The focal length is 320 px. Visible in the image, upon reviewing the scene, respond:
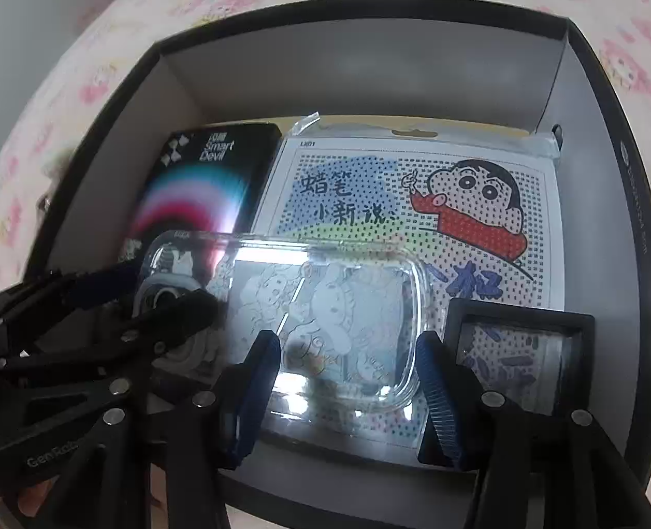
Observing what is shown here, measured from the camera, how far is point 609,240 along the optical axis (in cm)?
9.2

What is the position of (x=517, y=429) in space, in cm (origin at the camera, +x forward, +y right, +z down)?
(6.1, 4.7, 4.2)

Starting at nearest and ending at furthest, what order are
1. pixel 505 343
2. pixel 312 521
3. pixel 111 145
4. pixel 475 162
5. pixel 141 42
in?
pixel 312 521
pixel 505 343
pixel 475 162
pixel 111 145
pixel 141 42

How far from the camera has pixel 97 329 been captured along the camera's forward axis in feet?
0.616

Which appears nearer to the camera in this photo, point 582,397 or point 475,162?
point 582,397

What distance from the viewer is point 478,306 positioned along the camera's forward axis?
0.125 m

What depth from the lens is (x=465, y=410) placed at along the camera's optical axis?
2.88 inches

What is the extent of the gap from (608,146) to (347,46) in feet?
0.538

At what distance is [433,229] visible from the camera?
0.150 metres

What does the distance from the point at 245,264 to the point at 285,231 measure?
0.092ft

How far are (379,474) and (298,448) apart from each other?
40mm

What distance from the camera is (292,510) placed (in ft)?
0.232

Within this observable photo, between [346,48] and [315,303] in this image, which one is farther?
[346,48]

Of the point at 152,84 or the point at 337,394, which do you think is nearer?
the point at 337,394

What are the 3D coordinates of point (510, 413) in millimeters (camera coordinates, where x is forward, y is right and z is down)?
(67, 48, 40)

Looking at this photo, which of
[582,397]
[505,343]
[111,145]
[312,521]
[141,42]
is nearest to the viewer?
[312,521]

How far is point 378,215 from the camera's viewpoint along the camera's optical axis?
0.532 ft

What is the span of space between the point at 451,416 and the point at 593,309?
0.088m

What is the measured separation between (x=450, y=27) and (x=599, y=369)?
0.192 meters

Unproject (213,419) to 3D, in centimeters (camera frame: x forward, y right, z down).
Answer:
(7.4, -3.0, 4.1)

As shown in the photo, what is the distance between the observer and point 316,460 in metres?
0.127

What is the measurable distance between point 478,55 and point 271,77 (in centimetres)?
14.9

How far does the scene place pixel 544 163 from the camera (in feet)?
0.484
